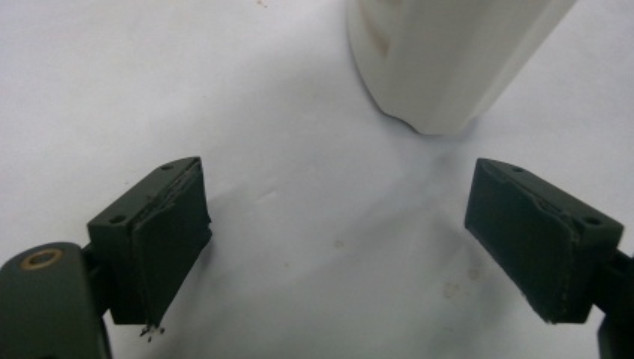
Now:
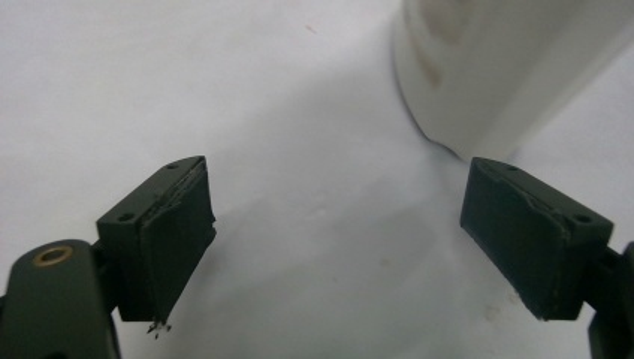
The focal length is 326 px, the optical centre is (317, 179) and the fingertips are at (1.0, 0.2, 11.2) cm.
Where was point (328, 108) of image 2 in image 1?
[281, 85]
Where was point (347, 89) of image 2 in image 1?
[300, 65]
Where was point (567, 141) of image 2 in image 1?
[527, 110]
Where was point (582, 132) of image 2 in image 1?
[541, 100]
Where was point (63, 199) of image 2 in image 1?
out of view
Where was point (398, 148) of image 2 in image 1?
[355, 125]
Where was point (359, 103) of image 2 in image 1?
[313, 79]
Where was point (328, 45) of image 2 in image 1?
[280, 20]
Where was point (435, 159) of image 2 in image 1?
[395, 134]
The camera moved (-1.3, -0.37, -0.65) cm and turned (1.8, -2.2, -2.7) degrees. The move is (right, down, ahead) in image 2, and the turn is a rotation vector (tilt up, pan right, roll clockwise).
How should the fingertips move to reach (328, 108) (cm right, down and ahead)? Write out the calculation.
In image 1: (281, 85)
Lens distortion: small
Without the rotation = (281, 85) rotated by (-1.8, 2.2, 2.7) degrees = (298, 95)
Disparity in x = 298 - 328 = -30 px
Pixels from centre = 298 - 317 = -19 px
Depth = (focal length * move right - pixels from centre * move ahead) / disparity = (326 * (-1.3) - (-19) * (-0.65)) / (-30) = (-423.8 - 12.35) / (-30) = -436.15 / (-30) = 14.5 cm
Right of the camera = (x - centre x) * depth / focal length = (328 - 317) * 14.5 / 326 = 0.5 cm
Down from the camera = (y - centre y) * depth / focal length = (108 - 179) * 14.5 / 326 = -3.2 cm
From the fingertips = (right, down, depth) - fingertips = (0.5, -3.2, 14.5) - (1.0, 0.2, 11.2) = (-0.5, -3.4, 3.3) cm
Between the fingers? no
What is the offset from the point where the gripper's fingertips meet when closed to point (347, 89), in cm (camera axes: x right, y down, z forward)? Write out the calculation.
In image 1: (300, 65)
Lens distortion: small
Without the rotation = (300, 65) rotated by (-1.8, 2.2, 2.7) degrees = (318, 76)
Disparity in x = 318 - 347 = -29 px
Pixels from centre = 318 - 317 = 1 px
Depth = (focal length * move right - pixels from centre * move ahead) / disparity = (326 * (-1.3) - 1 * (-0.65)) / (-29) = (-423.8 - (-0.65)) / (-29) = -423.15 / (-29) = 14.6 cm
Right of the camera = (x - centre x) * depth / focal length = (347 - 317) * 14.6 / 326 = 1.3 cm
Down from the camera = (y - centre y) * depth / focal length = (89 - 179) * 14.6 / 326 = -4.0 cm
From the fingertips = (right, down, depth) - fingertips = (1.3, -4.0, 14.6) - (1.0, 0.2, 11.2) = (0.3, -4.2, 3.4) cm
Between the fingers? no
